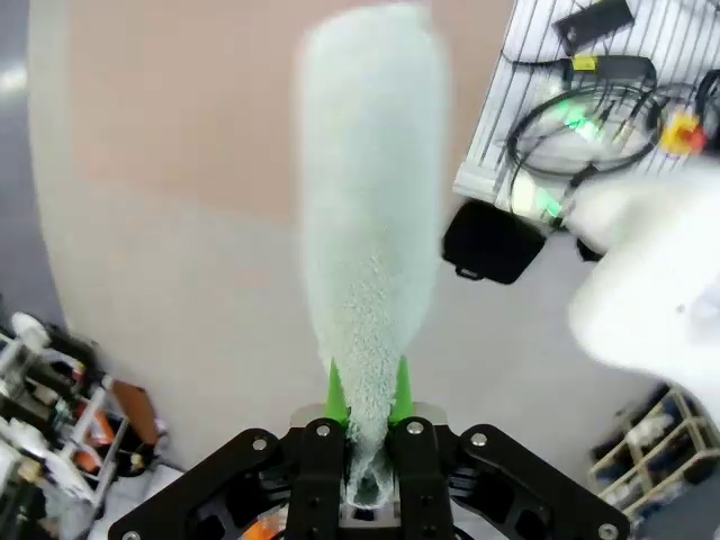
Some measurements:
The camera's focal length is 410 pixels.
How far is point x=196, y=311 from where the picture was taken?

The camera is 1.90 m from point x=196, y=311.

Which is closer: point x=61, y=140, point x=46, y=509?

Point x=61, y=140 is nearer the lens.

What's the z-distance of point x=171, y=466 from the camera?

I'd estimate 3.01 m.

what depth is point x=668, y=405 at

Its depth is about 2.06 m.

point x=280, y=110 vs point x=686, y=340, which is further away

My answer is point x=280, y=110.

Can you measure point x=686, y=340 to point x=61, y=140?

Roughly 2.08 m.

